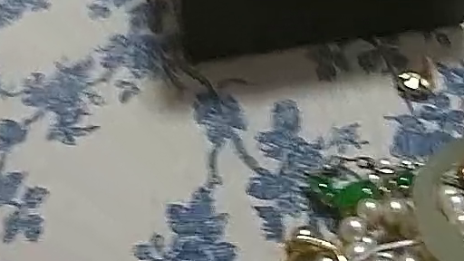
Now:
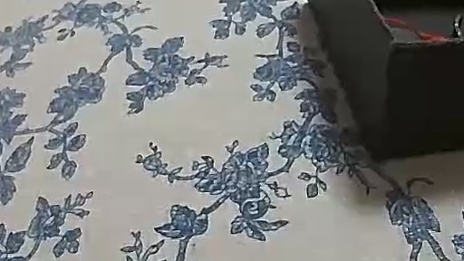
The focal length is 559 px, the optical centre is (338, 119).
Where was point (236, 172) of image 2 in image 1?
[60, 85]
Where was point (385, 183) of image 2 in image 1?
[197, 84]
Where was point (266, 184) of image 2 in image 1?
[85, 93]
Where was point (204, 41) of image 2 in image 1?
out of view
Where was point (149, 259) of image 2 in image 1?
out of view
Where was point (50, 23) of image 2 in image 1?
out of view
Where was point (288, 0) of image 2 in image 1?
out of view
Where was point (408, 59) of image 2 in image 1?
out of view
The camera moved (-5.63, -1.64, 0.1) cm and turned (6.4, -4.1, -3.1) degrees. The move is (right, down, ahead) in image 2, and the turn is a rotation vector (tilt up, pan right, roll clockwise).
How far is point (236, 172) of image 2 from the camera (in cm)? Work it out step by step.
Same point in image 1: (60, 85)
Lens distortion: too large to triangulate
Estimated depth ≈ 20.9 cm
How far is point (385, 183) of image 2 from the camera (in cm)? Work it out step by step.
Same point in image 1: (197, 84)
Lens distortion: small
Corrected for the turn = (197, 84) rotated by (-6.4, 4.1, 3.1) degrees = (239, 140)
Shift in x = 239 - 385 = -146 px
Pixels from centre = 239 - 338 = -99 px
Depth = (focal length * move right - pixels from centre * move ahead) / shift = (559 * (-5.63) - (-99) * 0.1) / (-146) = (-3147.17 - (-9.9)) / (-146) = -3137.27 / (-146) = 21.5 cm
